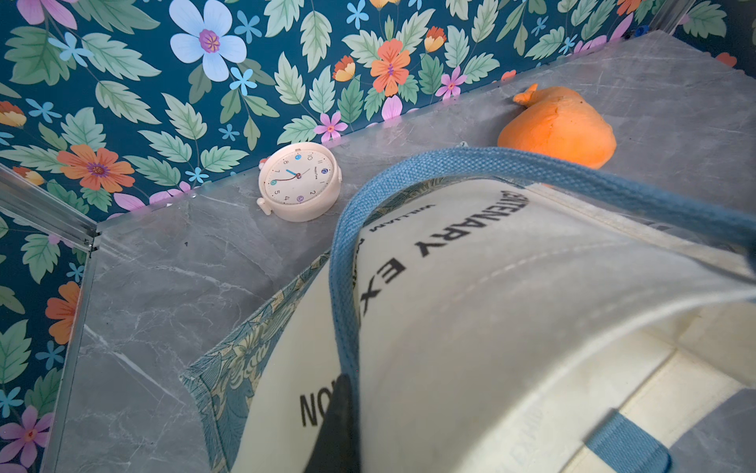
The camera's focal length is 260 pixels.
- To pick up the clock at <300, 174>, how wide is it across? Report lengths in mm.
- About 130mm.
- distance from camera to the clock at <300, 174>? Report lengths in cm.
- About 41.7cm.
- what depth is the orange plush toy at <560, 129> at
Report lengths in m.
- About 0.319m.
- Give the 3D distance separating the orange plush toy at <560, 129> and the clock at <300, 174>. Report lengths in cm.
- About 35.4cm.
